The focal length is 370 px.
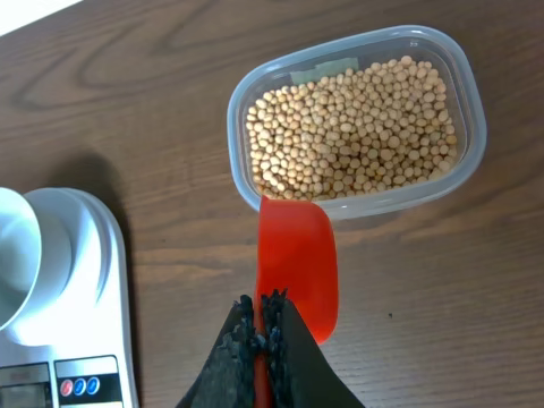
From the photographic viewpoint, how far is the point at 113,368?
30.3 centimetres

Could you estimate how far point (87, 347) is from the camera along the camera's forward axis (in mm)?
311

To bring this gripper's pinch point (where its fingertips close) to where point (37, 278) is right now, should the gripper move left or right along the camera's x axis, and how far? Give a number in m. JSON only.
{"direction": "left", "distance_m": 0.171}

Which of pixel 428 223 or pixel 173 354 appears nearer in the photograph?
pixel 428 223

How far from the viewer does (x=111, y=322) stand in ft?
1.01

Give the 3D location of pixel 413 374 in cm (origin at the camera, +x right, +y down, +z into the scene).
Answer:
(10.0, 12.2, 26.7)

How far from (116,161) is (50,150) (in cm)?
9.2

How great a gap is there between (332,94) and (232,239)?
145mm

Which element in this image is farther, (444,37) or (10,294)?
(10,294)

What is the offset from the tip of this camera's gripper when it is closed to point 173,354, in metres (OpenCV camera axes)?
(-0.080, 0.095, 0.218)

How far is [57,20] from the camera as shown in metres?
0.43

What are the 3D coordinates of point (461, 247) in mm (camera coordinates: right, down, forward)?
(138, 32, 276)

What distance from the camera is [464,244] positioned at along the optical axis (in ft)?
0.91

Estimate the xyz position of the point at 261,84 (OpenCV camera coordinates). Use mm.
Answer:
(-8, -88, 268)

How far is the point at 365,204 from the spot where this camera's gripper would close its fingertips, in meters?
0.15

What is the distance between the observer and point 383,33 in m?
0.25

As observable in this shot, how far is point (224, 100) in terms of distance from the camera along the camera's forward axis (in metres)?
0.35

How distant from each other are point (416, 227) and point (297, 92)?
13.7cm

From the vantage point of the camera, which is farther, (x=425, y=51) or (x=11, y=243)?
(x=11, y=243)

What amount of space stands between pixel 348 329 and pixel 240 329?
0.723 feet

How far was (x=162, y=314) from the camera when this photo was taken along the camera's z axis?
323 mm

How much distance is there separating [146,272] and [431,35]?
293mm

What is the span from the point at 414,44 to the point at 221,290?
0.24 m

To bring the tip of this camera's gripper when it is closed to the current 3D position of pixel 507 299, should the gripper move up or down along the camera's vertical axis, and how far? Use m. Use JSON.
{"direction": "down", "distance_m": 0.032}

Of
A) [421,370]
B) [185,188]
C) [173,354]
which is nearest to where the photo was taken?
[421,370]

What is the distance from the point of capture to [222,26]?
368 mm

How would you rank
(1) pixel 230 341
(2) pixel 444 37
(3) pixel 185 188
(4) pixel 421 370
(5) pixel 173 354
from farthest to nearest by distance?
(3) pixel 185 188
(5) pixel 173 354
(4) pixel 421 370
(2) pixel 444 37
(1) pixel 230 341
